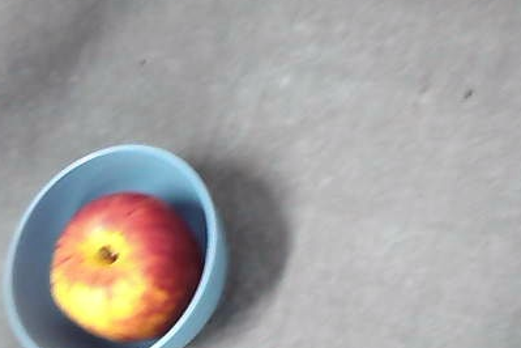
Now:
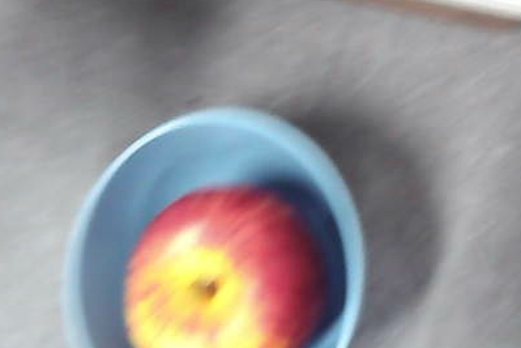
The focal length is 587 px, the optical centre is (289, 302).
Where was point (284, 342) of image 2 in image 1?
[163, 294]
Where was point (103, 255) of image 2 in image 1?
[37, 250]
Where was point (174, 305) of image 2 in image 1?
[83, 266]
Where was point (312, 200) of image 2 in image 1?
[195, 213]
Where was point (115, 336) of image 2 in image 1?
[41, 311]
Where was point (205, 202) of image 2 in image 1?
[110, 198]
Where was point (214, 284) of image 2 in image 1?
[114, 254]
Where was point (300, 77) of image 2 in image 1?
[194, 142]
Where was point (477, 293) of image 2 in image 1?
[313, 276]
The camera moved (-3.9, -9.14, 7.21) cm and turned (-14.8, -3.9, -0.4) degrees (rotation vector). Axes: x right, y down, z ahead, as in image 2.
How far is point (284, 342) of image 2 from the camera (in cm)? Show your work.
Match in image 1: (163, 294)
Lens distortion: small
Corrected for the turn = (163, 294) rotated by (14.8, 3.9, 0.4) degrees = (201, 139)
Shift in y = 139 - 342 = -203 px
Pixels from centre = 139 - 302 = -163 px
Depth = (focal length · move down - pixels from centre · move ahead) / shift = (587 · (-9.14) - (-163) · 7.21) / (-203) = (-5365.18 - (-1175.23)) / (-203) = -4189.95 / (-203) = 20.6 cm
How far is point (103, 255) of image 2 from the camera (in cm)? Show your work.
Match in image 1: (37, 250)
Lens distortion: small
Corrected for the turn = (37, 250) rotated by (14.8, 3.9, 0.4) degrees = (71, 92)
Shift in y = 92 - 255 = -163 px
Pixels from centre = 92 - 302 = -210 px
Depth = (focal length · move down - pixels from centre · move ahead) / shift = (587 · (-9.14) - (-210) · 7.21) / (-163) = (-5365.18 - (-1514.1)) / (-163) = -3851.08 / (-163) = 23.6 cm
